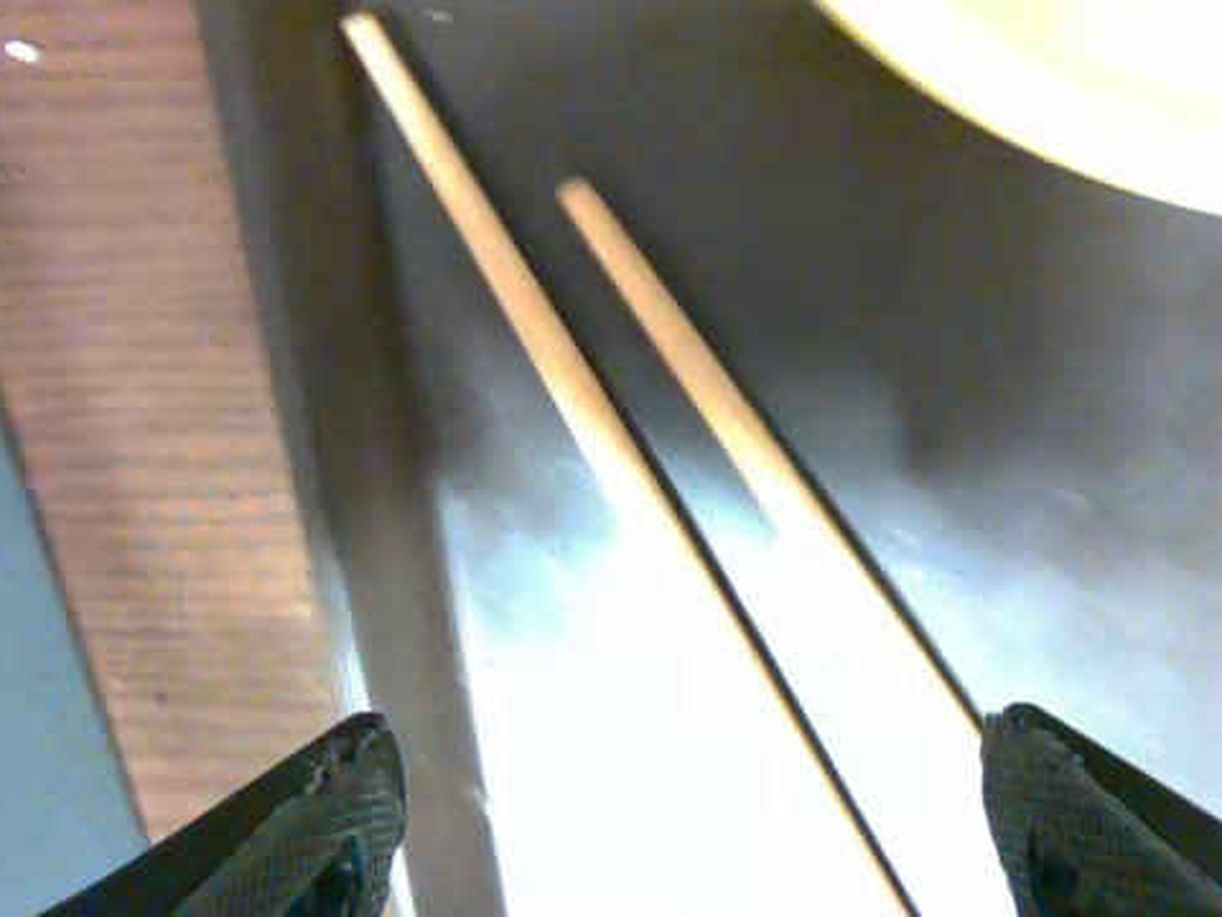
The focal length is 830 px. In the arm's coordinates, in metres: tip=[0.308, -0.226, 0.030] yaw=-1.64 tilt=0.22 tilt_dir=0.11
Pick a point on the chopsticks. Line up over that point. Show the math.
Chopsticks: at (714, 383)
Where the gripper would land: (687, 609)
Offset right in the image: about 0.003 m
Offset up in the image: about 0.036 m
Image right, in the arm's axes = (cos(yaw), sin(yaw)) = (cos(-1.64), sin(-1.64)) = (-0.069, -0.998)
Image up, in the arm's axes = (-sin(yaw), cos(yaw)) = (0.998, -0.069)
Move = offset right * image right + offset up * image up = 0.003 * (-0.069, -0.998) + 0.036 * (0.998, -0.069) = (0.036, -0.005) m
Target = tip + move = (0.308, -0.226) + (0.036, -0.005) = (0.344, -0.231) m
Length of the move = sqrt(0.036^2 + (-0.005)^2) = 0.036 m
Already lined up (within 0.02 m)? 0.036 >= 0.02, so no
